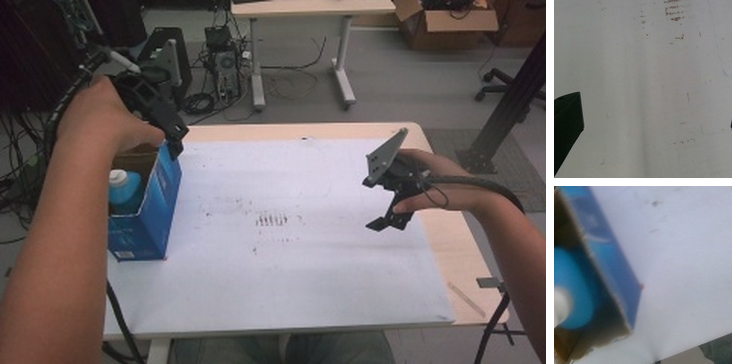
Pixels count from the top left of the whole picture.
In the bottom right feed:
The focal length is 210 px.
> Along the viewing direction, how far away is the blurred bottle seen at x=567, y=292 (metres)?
Somewhere near 0.19 m.
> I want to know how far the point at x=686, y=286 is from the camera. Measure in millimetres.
366 mm, roughly.
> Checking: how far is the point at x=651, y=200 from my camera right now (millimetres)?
It's about 336 mm away.
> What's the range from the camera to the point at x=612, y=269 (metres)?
That's 0.24 m.
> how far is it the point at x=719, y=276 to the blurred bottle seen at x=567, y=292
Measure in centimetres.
About 26 cm apart.
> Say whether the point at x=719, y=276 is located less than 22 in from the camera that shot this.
yes
